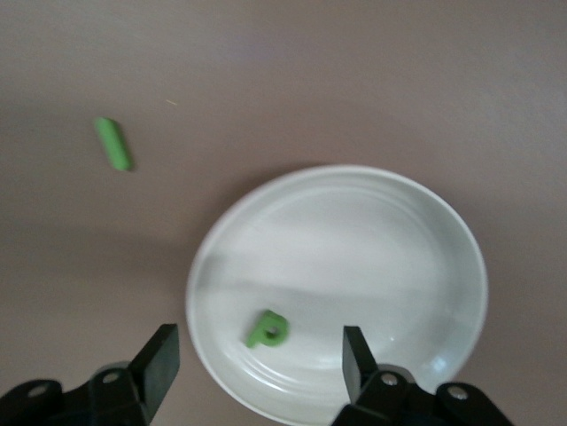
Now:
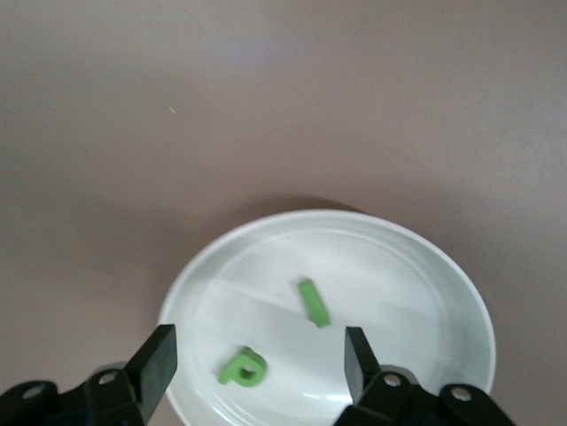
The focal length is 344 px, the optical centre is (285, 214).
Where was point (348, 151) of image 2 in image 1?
[335, 119]
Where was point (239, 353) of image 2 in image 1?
[262, 317]
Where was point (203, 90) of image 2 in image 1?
[199, 80]
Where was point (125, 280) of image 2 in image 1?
[148, 266]
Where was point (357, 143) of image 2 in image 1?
[342, 111]
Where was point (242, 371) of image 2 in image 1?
[266, 332]
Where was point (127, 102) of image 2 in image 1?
[131, 101]
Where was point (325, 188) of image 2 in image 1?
[319, 155]
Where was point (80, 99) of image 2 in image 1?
[87, 104]
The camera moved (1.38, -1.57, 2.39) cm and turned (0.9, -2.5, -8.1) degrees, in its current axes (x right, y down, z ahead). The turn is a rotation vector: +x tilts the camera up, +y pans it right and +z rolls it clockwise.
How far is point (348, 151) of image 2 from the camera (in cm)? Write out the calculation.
Match in image 1: (335, 119)
Lens distortion: small
With the camera's turn undone = (335, 119) rotated by (-0.9, 2.5, 8.1) degrees = (363, 133)
Parallax in y = 133 − 151 = -18 px
Pixels from centre = 133 − 214 = -81 px
Depth = (focal length × move down − pixels from centre × move ahead) ÷ parallax = (344 × (-1.57) − (-81) × 2.39) ÷ (-18) = (-540.08 − (-193.59)) ÷ (-18) = -346.49 ÷ (-18) = 19.2 cm
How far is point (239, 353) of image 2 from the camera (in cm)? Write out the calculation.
Match in image 1: (262, 317)
Lens distortion: small
With the camera's turn undone = (262, 317) rotated by (-0.9, 2.5, 8.1) degrees = (262, 319)
Parallax in y = 319 − 353 = -34 px
Pixels from centre = 319 − 214 = 105 px
Depth = (focal length × move down − pixels from centre × move ahead) ÷ parallax = (344 × (-1.57) − 105 × 2.39) ÷ (-34) = (-540.08 − 250.95) ÷ (-34) = -791.03 ÷ (-34) = 23.3 cm
